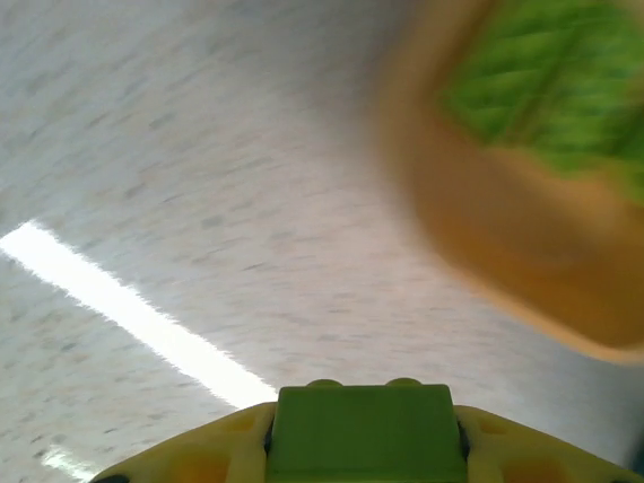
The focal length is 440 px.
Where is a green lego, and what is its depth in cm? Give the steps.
Location: (364, 433)
Opposite edges: (267, 460), (467, 460)
Span in pixels = 467 - 267 = 200 px
Real span ≈ 3.1 cm
Depth = focal length · real span / span in pixels = 440 · 3.1 / 200 = 6.8 cm
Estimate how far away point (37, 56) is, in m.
0.133
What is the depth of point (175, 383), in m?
0.189
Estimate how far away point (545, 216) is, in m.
0.205
